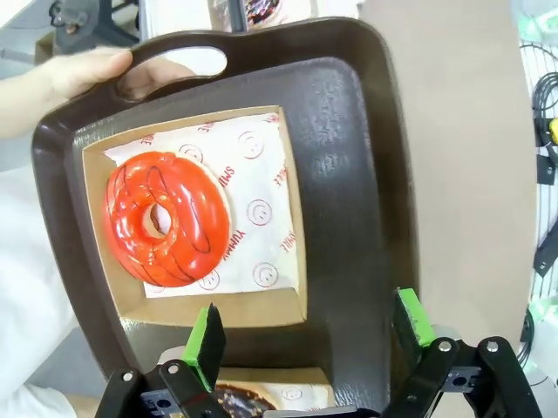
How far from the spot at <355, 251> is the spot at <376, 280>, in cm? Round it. 3
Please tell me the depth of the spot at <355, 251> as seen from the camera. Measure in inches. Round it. 10
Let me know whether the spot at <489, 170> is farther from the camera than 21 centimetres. Yes.
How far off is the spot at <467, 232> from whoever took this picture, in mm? 443
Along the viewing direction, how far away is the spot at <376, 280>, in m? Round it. 0.25
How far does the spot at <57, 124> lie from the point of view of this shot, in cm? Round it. 24
